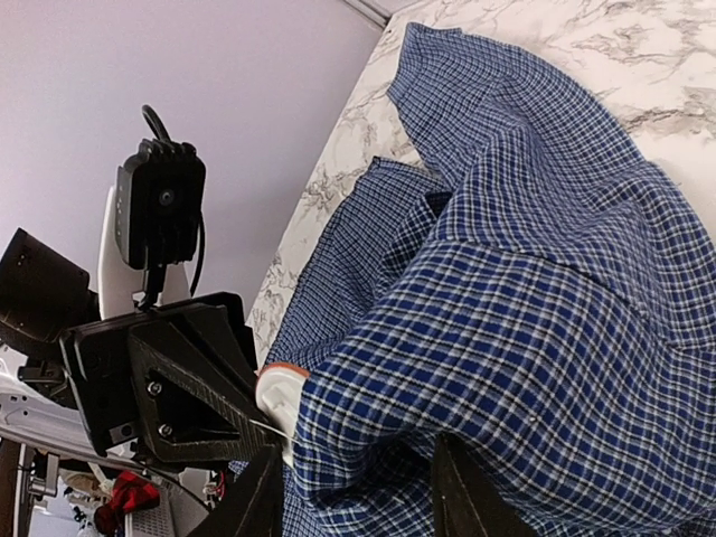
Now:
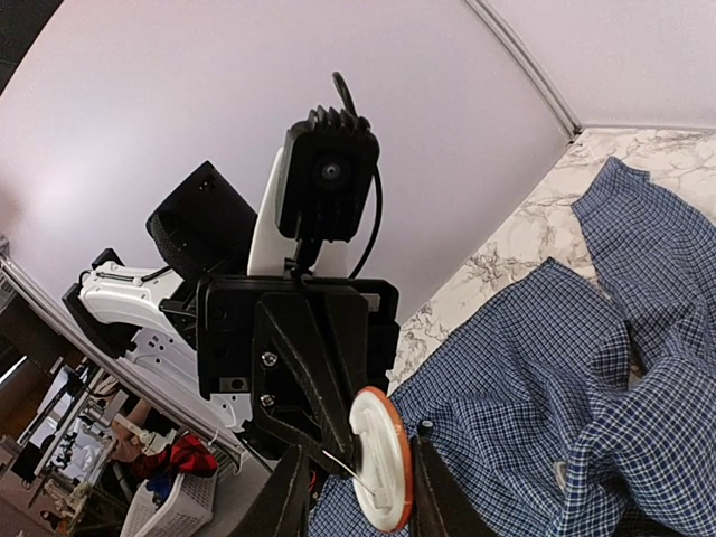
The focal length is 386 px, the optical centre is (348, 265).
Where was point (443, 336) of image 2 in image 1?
[294, 282]
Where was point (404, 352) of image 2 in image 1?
[267, 314]
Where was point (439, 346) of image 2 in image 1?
[292, 295]
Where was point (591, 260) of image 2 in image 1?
[412, 143]
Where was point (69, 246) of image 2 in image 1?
out of view
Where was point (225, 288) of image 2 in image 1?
moved
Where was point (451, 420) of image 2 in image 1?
hidden
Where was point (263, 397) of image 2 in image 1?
moved
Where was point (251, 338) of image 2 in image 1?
moved
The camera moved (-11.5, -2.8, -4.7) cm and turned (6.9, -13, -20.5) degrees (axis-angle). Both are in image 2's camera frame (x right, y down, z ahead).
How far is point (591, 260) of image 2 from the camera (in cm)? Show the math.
Match in image 1: (412, 143)
Lens distortion: too large to triangulate
Depth ≈ 41.9 cm
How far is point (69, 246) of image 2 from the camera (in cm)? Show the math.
Match in image 1: out of view, so can't triangulate
Depth ≈ 62.3 cm
